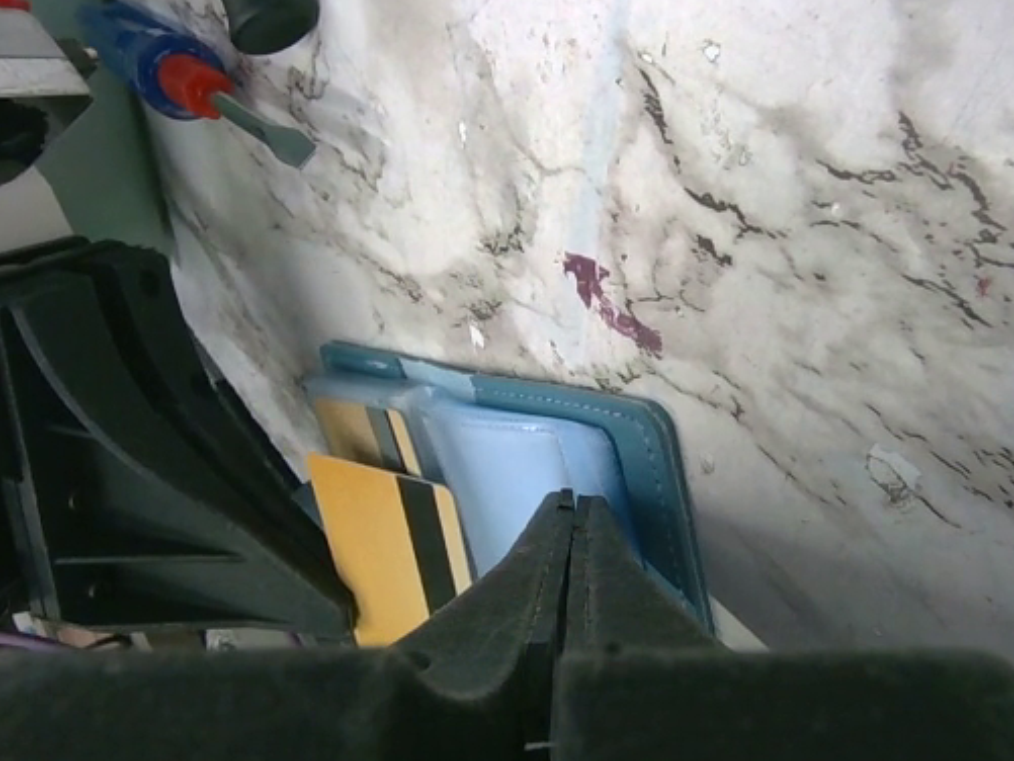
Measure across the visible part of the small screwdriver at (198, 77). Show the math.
Physical size ≈ 2.3 cm
Opposite edges: (173, 116), (216, 52)
Size in the image = √((216 - 173)² + (116 - 52)²) = 77 px
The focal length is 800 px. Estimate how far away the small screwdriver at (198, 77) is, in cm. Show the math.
Distance from the camera = focal length · physical size / size in the image = 800 · 2.3 / 77 = 23.9 cm
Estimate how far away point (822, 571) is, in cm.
11.8
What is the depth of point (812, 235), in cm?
9.7
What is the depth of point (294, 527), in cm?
23.1
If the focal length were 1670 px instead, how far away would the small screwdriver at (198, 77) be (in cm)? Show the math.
Distance from the camera = focal length · physical size / size in the image = 1670 · 2.3 / 77 = 49.9 cm
